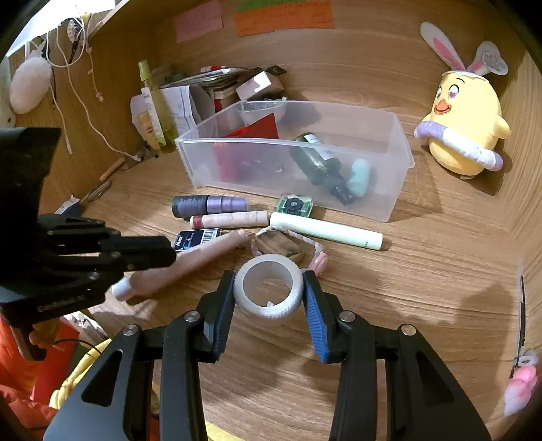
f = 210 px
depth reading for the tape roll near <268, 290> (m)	0.164
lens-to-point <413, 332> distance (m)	0.060
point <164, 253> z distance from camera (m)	0.144
